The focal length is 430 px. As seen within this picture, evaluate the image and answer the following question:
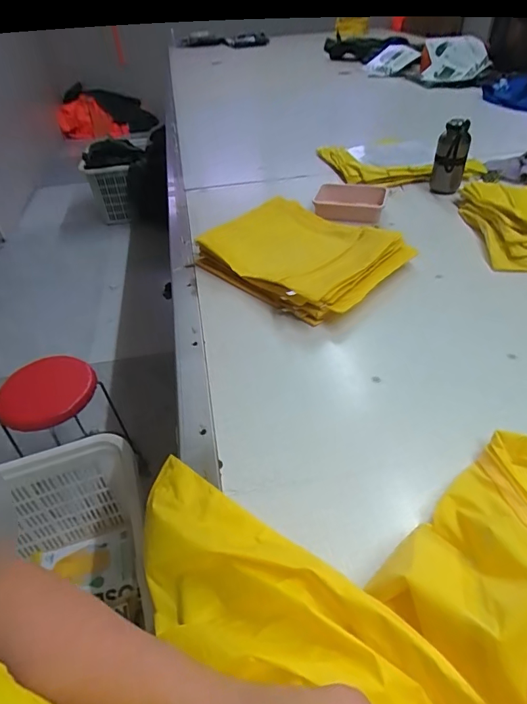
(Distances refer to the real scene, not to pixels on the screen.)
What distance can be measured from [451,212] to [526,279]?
33.8cm

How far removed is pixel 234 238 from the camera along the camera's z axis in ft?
2.998

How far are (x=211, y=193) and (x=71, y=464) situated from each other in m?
0.887

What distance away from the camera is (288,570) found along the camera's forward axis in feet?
1.274

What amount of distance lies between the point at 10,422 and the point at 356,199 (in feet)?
3.493

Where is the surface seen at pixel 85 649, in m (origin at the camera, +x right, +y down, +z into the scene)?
(-0.099, 0.165, 0.240)

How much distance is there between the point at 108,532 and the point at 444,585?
3.777 feet

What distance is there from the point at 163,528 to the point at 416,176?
3.907ft

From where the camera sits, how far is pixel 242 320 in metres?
0.771

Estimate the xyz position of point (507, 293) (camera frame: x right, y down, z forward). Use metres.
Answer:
(0.448, -0.108, 0.789)

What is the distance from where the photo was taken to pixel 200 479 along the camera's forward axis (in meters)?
0.535

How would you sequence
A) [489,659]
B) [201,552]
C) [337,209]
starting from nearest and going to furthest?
[489,659] → [201,552] → [337,209]

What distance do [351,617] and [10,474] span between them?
1.006 m

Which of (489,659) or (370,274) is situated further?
(370,274)

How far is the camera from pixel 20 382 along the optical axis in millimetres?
1161

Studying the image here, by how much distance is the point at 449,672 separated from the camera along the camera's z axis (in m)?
0.319

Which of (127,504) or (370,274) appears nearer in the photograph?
(370,274)

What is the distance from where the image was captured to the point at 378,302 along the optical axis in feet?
2.558

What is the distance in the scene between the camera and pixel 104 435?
111.6cm

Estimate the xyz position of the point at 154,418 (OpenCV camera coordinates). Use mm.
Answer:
(-434, 262, 1707)

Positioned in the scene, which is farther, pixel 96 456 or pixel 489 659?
pixel 96 456

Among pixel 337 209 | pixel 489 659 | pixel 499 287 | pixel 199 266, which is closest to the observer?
pixel 489 659

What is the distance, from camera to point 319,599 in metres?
0.374
